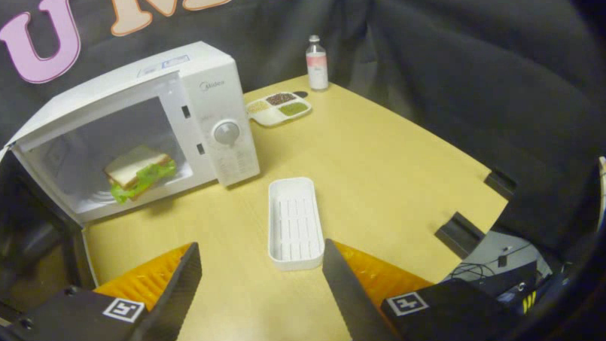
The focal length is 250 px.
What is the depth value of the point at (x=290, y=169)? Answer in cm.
46.0 cm
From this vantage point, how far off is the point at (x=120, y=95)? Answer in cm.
24.6 cm
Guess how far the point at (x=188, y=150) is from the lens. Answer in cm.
37.3 cm
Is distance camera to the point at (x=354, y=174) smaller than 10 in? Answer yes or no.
no
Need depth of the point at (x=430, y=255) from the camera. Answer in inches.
12.0 in
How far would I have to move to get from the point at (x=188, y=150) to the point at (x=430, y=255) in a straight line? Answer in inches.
17.1 in
